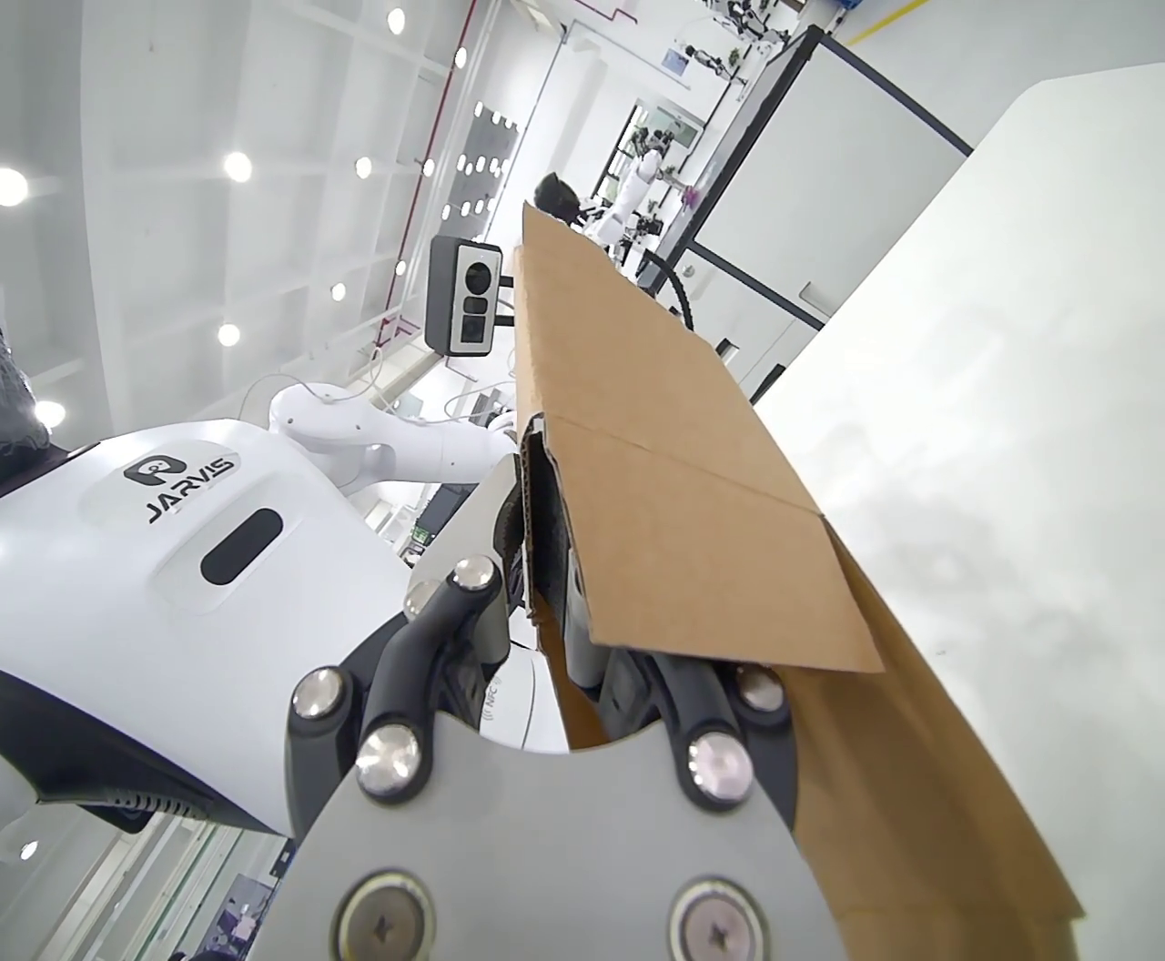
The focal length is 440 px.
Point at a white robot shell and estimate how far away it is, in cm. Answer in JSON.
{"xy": [164, 612], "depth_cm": 25.1}
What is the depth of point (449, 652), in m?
0.072
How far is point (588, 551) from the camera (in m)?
0.081
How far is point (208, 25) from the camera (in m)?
2.656
